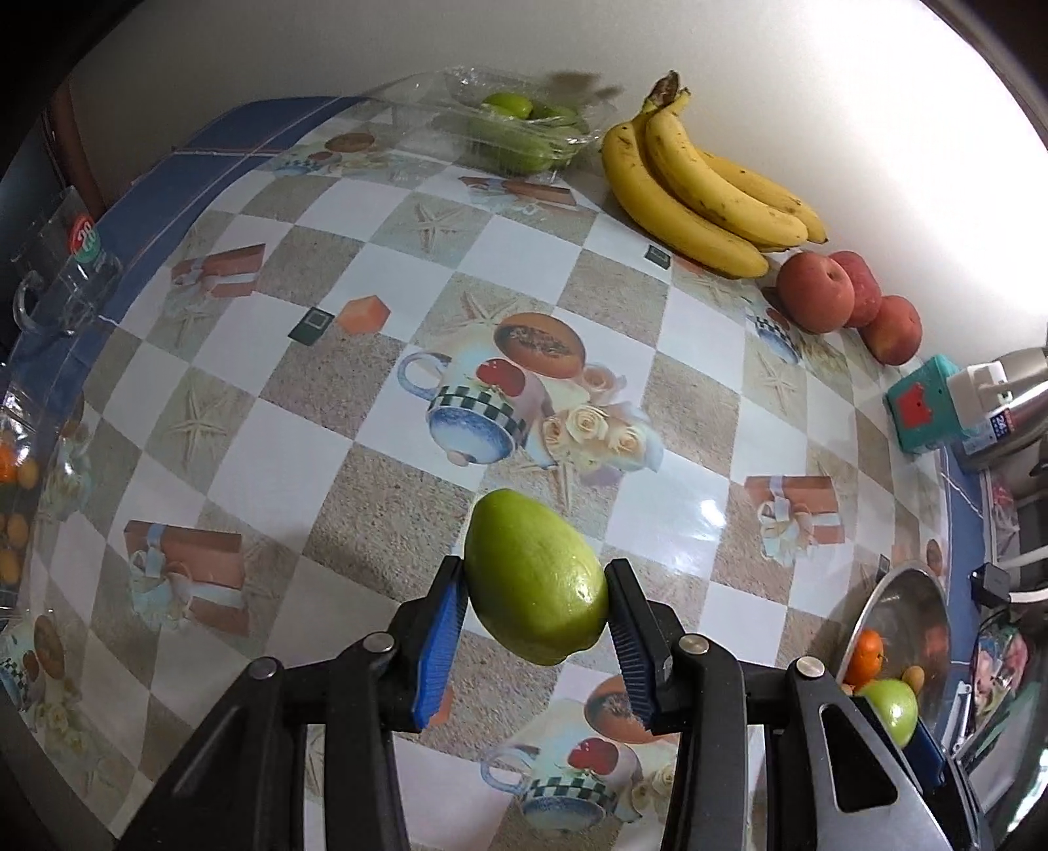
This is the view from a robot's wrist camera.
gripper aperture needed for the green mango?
roughly 4.7 centimeters
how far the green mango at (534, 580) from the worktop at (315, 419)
roughly 14.9 centimeters
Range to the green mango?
roughly 9.6 centimeters
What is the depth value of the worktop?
roughly 18.3 centimeters
